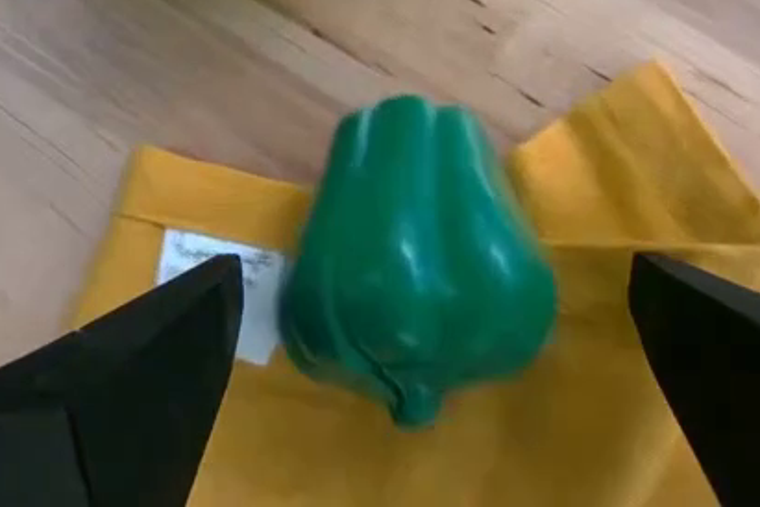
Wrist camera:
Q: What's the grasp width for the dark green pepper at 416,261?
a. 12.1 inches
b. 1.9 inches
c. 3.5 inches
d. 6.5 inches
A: b
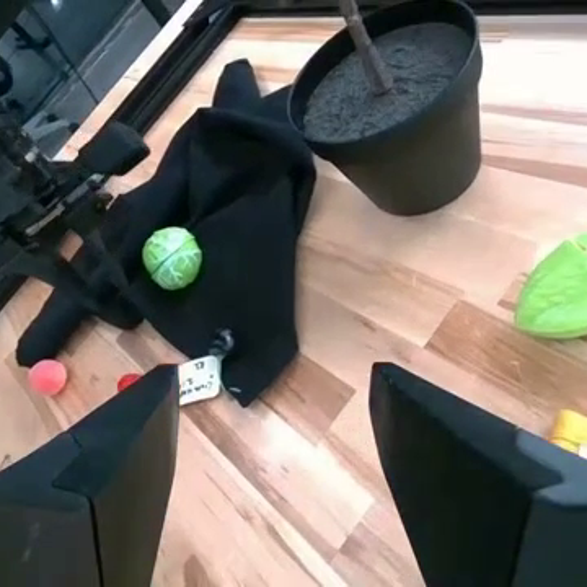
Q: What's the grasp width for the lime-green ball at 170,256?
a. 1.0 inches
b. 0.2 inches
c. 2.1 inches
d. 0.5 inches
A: c
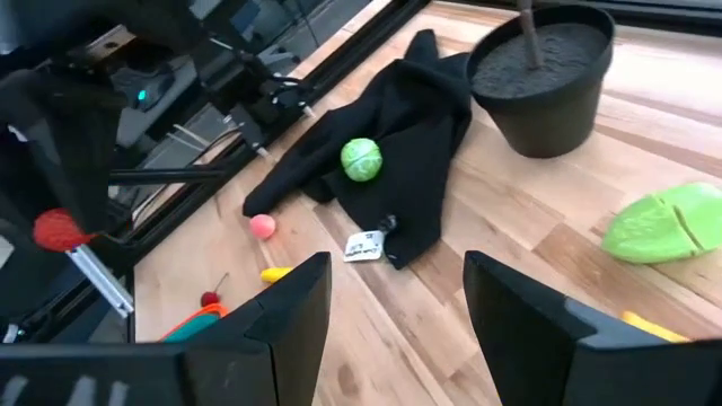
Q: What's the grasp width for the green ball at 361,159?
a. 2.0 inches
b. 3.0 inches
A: a
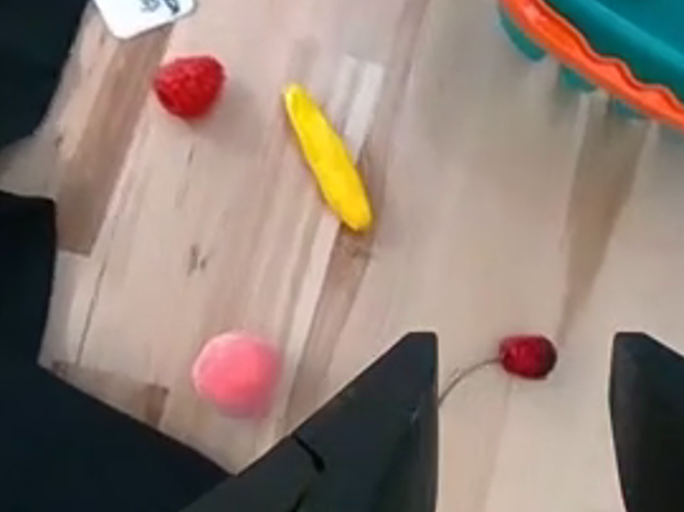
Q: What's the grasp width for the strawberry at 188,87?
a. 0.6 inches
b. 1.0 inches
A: b
